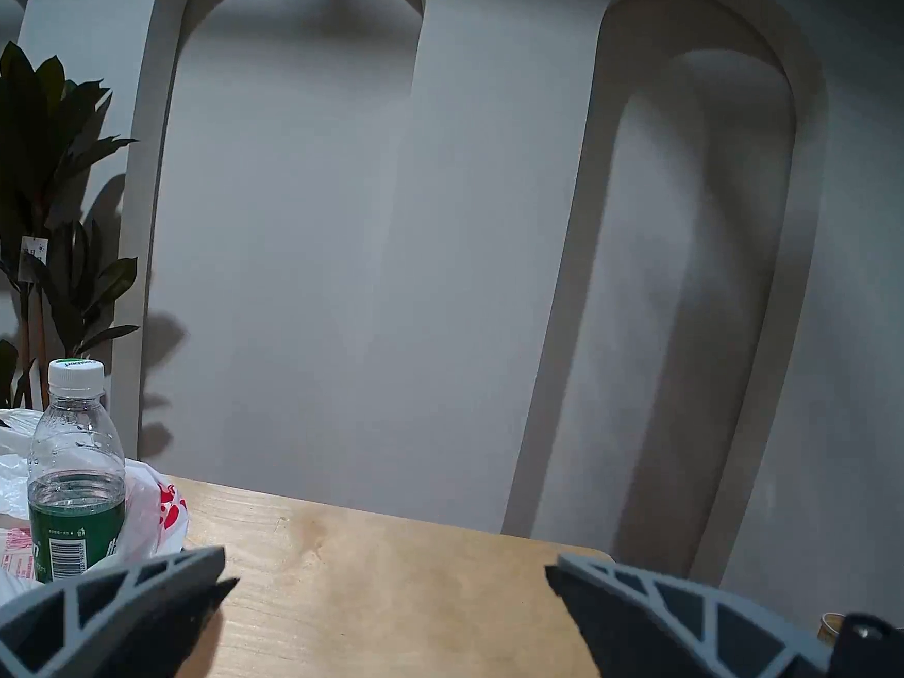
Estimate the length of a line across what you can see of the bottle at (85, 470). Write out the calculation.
True size ≈ 5.8 cm
Edges: (28, 470), (124, 470)
Size in pixels = 124 − 28 = 96 px
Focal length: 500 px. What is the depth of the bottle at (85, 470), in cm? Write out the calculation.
Distance from the camera = focal length × true size / size in pixels = 500 × 5.8 / 96 = 30.2 cm
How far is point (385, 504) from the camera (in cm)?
161.0
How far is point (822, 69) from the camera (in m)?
1.25
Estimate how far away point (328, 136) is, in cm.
154.3
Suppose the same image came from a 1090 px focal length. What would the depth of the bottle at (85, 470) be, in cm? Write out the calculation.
Distance from the camera = focal length × true size / size in pixels = 1090 × 5.8 / 96 = 65.9 cm
